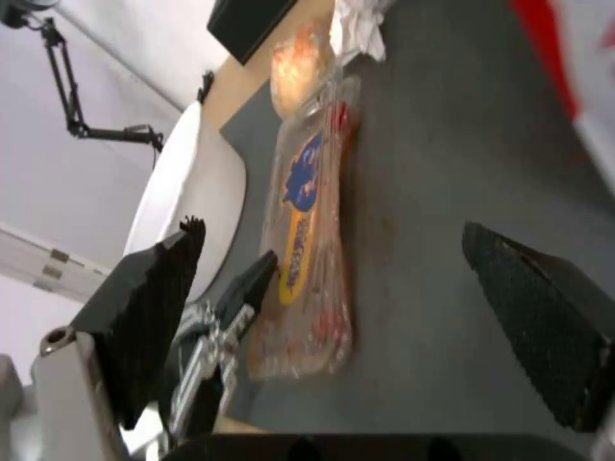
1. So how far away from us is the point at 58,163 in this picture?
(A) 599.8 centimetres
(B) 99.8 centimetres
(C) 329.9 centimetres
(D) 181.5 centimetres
(B) 99.8 centimetres
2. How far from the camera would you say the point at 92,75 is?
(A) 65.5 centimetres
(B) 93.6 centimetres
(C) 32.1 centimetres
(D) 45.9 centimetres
(B) 93.6 centimetres
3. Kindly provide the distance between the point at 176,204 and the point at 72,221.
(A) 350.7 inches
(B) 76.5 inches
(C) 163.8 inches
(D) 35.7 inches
(D) 35.7 inches
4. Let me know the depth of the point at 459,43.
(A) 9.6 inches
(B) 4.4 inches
(A) 9.6 inches
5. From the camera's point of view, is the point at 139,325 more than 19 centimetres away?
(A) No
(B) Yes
(A) No
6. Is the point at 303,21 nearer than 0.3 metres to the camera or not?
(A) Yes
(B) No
(B) No
